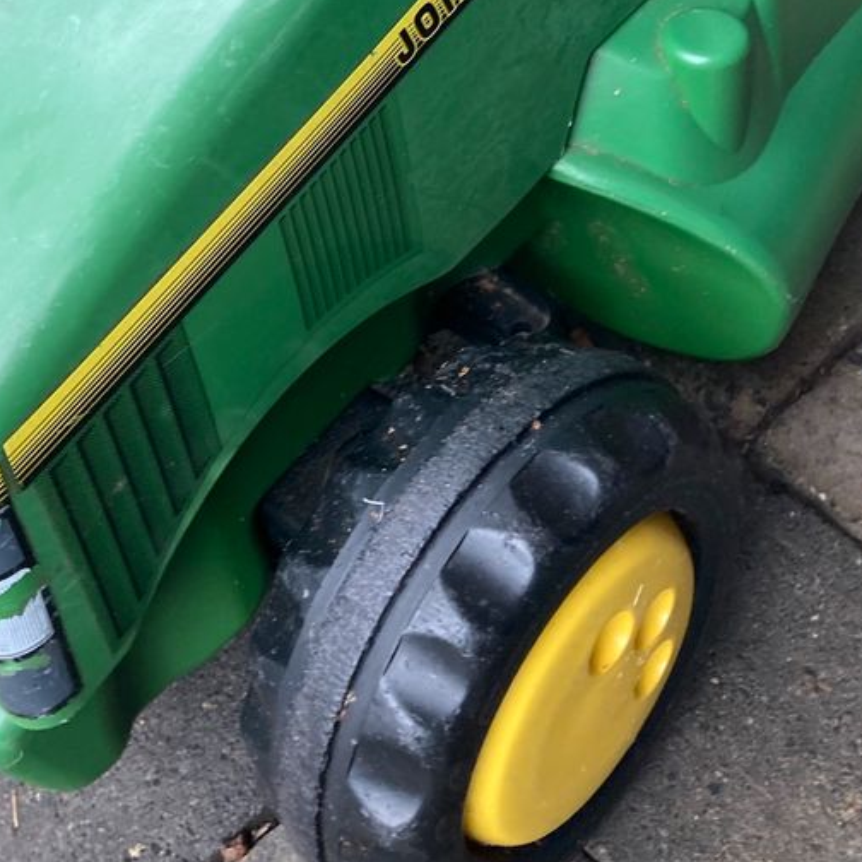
How far off is the black wheel from whoever took this picture? A rough figure will do. Answer in a sentence.
=> The black wheel is at a depth of 61 centimetres.
How far is the yellow hubcap from me, looking through this camera? A rough figure will do. Answer in a sentence.
=> The camera's distance to the yellow hubcap comes out to 65 centimetres.
Please compute the straight-line distance between the black wheel located at (486, 626) and the yellow hubcap located at (582, 690). A rough figure will do. Answer in a sentence.
=> The distance of the black wheel located at (486, 626) from the yellow hubcap located at (582, 690) is about 6 centimetres.
distance camera point (630, 484)
A rough figure will do. Answer in a sentence.
=> The distance from the camera to point (630, 484) is 63 centimetres.
Quick one: depth of point (611, 194)? A rough figure will do. Answer in a sentence.
=> The photo places point (611, 194) at a depth of 69 centimetres.
